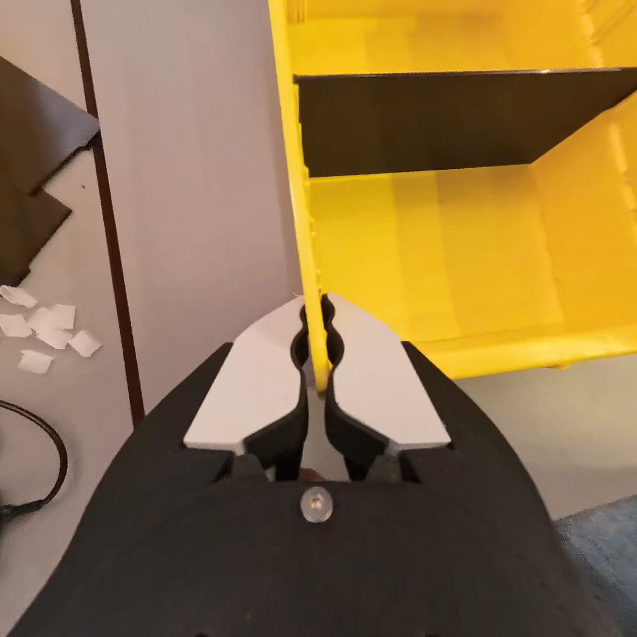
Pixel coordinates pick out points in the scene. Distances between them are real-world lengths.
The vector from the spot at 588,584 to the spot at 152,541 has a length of thirty centimetres.
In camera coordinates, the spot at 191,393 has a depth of eight centimetres.
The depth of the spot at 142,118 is nineteen centimetres.
